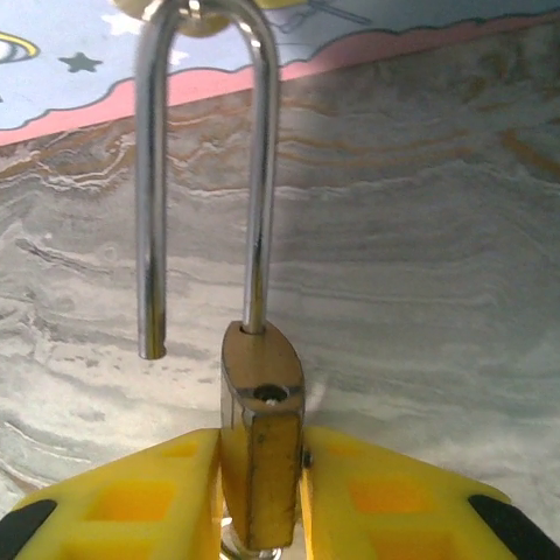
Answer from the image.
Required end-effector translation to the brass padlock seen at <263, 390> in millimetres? right by 1, up by 23, back by 9
